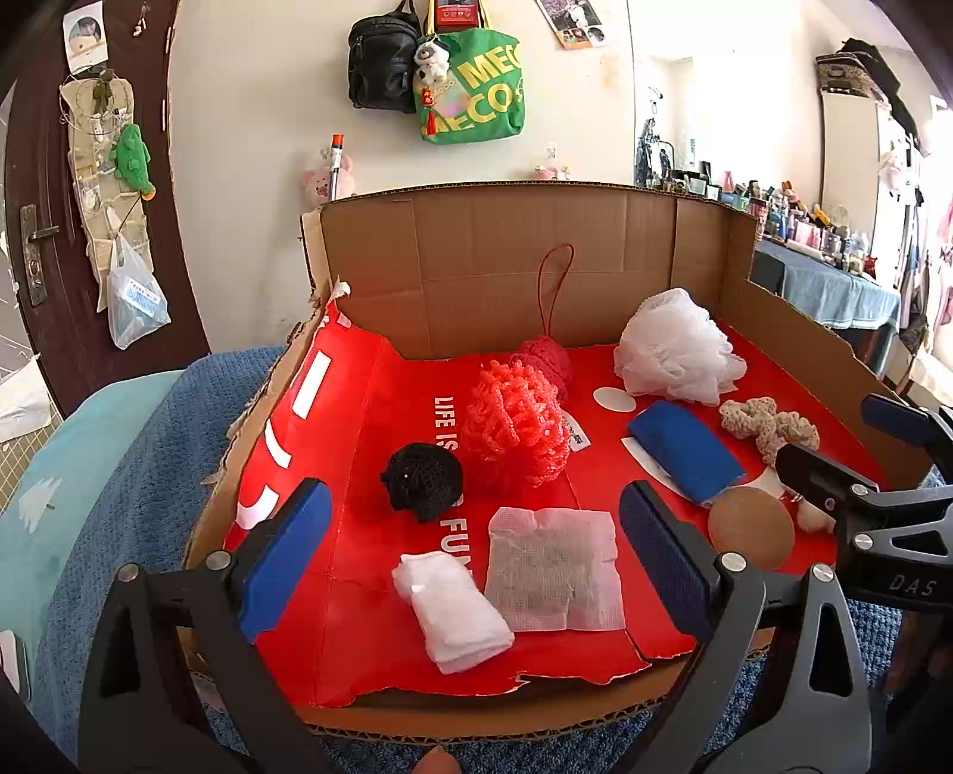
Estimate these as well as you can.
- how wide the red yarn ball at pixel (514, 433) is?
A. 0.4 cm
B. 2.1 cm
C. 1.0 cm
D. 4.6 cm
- D
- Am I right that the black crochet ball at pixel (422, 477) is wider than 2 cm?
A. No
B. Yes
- B
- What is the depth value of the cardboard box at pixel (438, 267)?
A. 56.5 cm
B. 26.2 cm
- B
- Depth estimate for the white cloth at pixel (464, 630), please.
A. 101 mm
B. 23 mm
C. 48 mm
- A
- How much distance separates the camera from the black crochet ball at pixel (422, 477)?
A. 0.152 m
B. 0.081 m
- A
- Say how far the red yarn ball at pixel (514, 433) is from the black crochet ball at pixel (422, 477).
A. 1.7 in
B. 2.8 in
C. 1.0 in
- A
